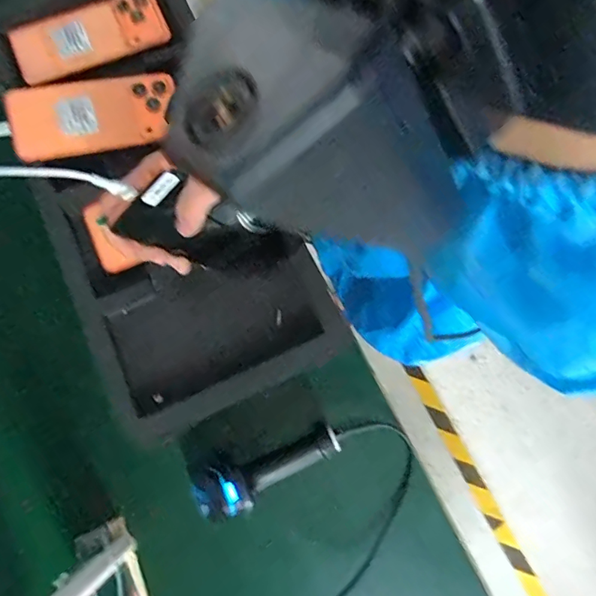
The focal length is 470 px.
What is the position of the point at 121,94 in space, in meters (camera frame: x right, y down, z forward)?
(-0.185, -0.212, 0.478)

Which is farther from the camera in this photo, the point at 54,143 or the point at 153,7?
the point at 153,7

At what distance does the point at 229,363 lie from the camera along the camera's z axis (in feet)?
1.576

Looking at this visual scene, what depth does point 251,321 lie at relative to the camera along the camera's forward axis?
0.479 metres

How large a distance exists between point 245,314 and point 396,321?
0.736ft

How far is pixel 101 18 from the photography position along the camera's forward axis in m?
0.510

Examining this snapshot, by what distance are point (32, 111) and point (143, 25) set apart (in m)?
0.163

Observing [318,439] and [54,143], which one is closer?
[54,143]

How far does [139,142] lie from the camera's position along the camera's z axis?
1.567 ft

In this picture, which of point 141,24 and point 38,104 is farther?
point 141,24

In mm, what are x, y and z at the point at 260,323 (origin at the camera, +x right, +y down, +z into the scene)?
(-39, 26, 479)

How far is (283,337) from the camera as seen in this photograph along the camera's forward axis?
1.590 feet

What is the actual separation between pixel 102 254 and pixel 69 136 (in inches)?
4.90

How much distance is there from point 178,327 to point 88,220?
13.4 centimetres

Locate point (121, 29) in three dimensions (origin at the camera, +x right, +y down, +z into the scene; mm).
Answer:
(-199, -303, 511)

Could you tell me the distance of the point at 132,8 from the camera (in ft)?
1.676

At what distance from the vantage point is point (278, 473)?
513 millimetres

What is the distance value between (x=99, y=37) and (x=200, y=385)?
40.5 cm

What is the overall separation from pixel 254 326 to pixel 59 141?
26.7 cm

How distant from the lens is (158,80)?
488mm

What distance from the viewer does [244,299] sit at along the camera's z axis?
474mm
